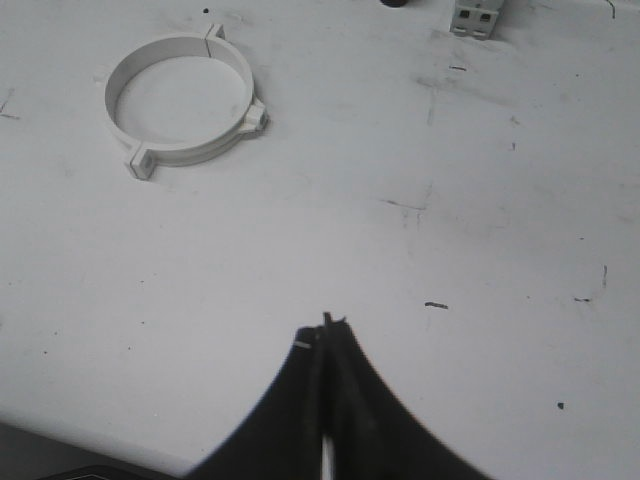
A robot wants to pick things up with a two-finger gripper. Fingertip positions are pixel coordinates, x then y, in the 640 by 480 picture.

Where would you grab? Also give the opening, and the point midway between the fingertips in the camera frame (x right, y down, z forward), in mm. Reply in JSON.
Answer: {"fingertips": [[93, 125], [130, 114]], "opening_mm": 30, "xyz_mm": [-165, -87, 400]}

